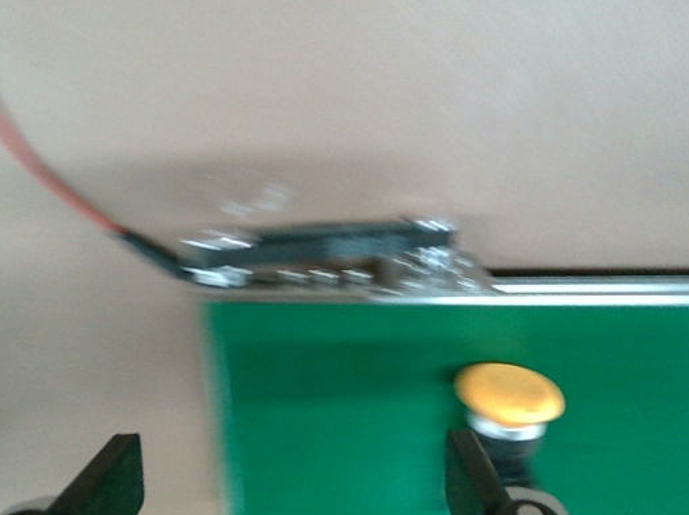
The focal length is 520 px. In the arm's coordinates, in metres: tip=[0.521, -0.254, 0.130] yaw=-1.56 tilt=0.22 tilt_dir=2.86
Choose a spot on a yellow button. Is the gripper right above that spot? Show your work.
Yellow button: at (507, 394)
Going straight down, the gripper lands at: (316, 338)
Error right in the picture ≈ 0.084 m
Error up in the picture ≈ -0.020 m
Picture right, in the arm's axes = (cos(yaw), sin(yaw)) = (cos(-1.56), sin(-1.56)) = (0.011, -1.000)
Picture up, in the arm's axes = (-sin(yaw), cos(yaw)) = (1.000, 0.011)
Move = error right * picture right + error up * picture up = 0.084 * (0.011, -1.000) + (-0.020) * (1.000, 0.011) = (-0.019, -0.084) m
New position = tip + move = (0.521, -0.254) + (-0.019, -0.084) = (0.502, -0.338) m
Distance to move = sqrt((-0.019)^2 + (-0.084)^2) = 0.086 m
Lined up (within 0.02 m)? 0.086 >= 0.02, so no
